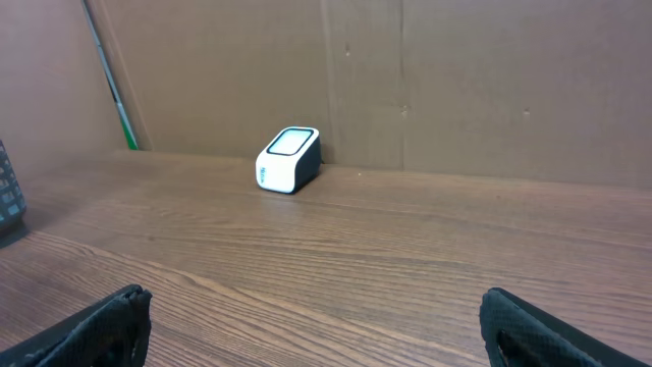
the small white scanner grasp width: 120 mm
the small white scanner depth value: 582 mm
